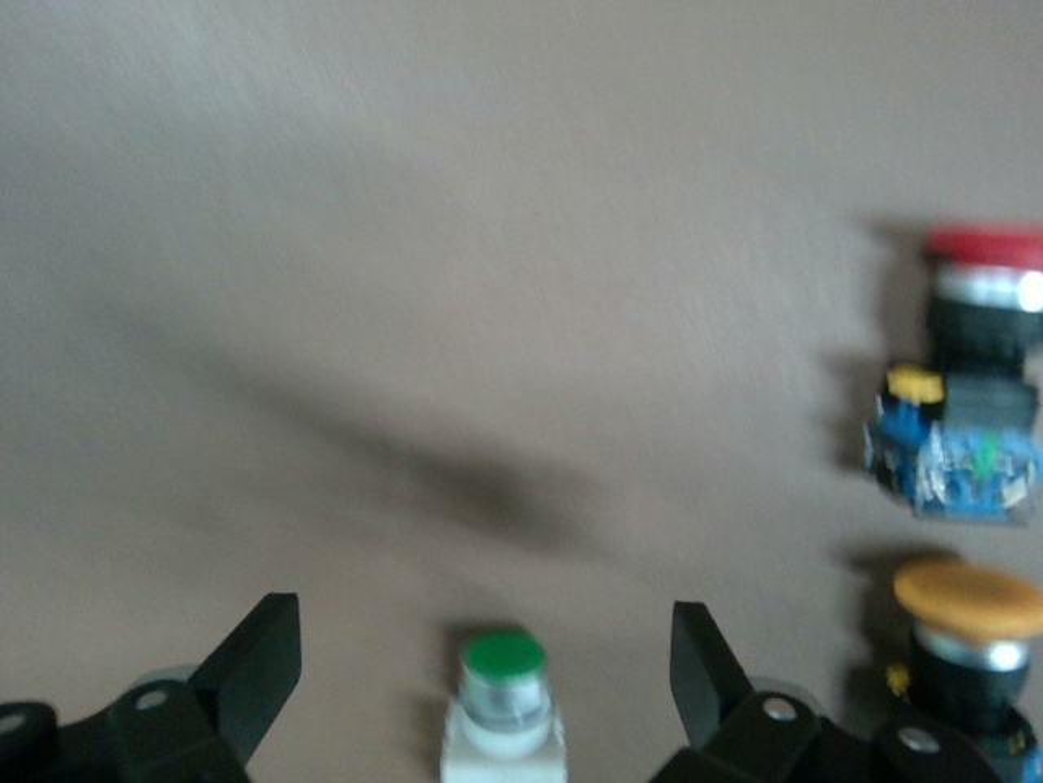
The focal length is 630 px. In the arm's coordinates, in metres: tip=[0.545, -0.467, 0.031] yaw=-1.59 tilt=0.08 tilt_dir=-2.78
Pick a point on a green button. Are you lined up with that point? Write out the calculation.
Green button: pixel (497, 653)
Where the gripper would land: (490, 574)
Gap right in the picture ~ 0.002 m
Gap up in the picture ~ -0.022 m
Picture right, in the arm's axes = (cos(yaw), sin(yaw)) = (cos(-1.59), sin(-1.59)) = (-0.019, -1.000)
Picture up, in the arm's axes = (-sin(yaw), cos(yaw)) = (1.000, -0.019)
Move = gap right * picture right + gap up * picture up = 0.002 * (-0.019, -1.000) + (-0.022) * (1.000, -0.019) = (-0.022, -0.002) m
Target = tip + move = (0.545, -0.467) + (-0.022, -0.002) = (0.523, -0.469) m
Distance to move = sqrt((-0.022)**2 + (-0.002)**2) = 0.022 m
Lined up (within 0.02 m)? 0.022 >= 0.02, so no
